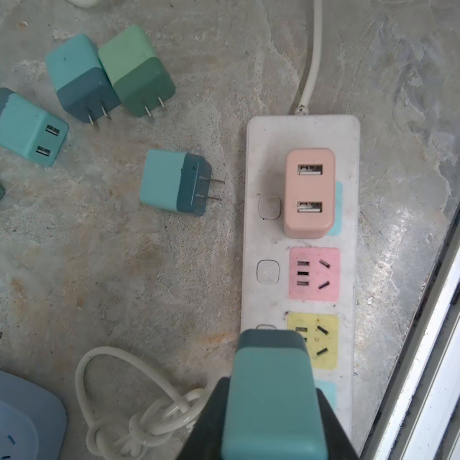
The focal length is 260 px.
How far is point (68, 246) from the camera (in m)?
0.23
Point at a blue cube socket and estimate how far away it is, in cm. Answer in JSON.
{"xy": [177, 173], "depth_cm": 18.9}
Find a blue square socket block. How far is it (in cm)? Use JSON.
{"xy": [19, 125], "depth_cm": 20.4}
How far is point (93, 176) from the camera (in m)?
0.23
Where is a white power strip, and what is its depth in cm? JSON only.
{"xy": [277, 135], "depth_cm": 17.8}
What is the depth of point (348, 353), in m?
0.17
